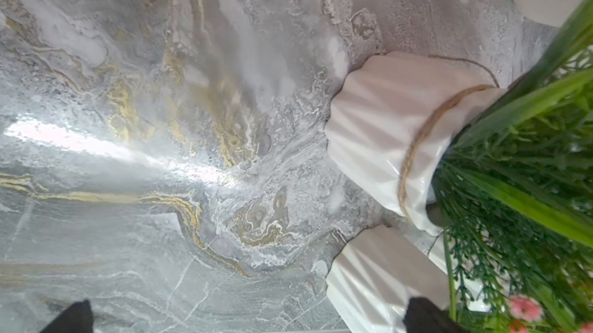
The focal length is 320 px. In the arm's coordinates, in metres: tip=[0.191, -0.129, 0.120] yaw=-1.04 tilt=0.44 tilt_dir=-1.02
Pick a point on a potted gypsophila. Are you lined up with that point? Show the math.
Potted gypsophila: pixel (567, 168)
Going straight down, the gripper lands at: (169, 144)
Gap right in the image ≈ 0.114 m
Gap up in the image ≈ 0.027 m (measured parallel to the ground, though from here the point appears below the landing spot)
Image right, in the arm's axes = (cos(yaw), sin(yaw)) = (cos(-1.04), sin(-1.04)) = (0.506, -0.862)
Image up, in the arm's axes = (-sin(yaw), cos(yaw)) = (0.862, 0.506)
Move = gap right × image right + gap up × image up = 0.114 × (0.506, -0.862) + 0.027 × (0.862, 0.506) = (0.081, -0.085) m
Target = tip + move = (0.191, -0.129) + (0.081, -0.085) = (0.272, -0.214) m
Distance to move = √(0.081² + (-0.085)²) = 0.117 m
Lined up (within 0.02 m)? 0.117 ≥ 0.02, so no
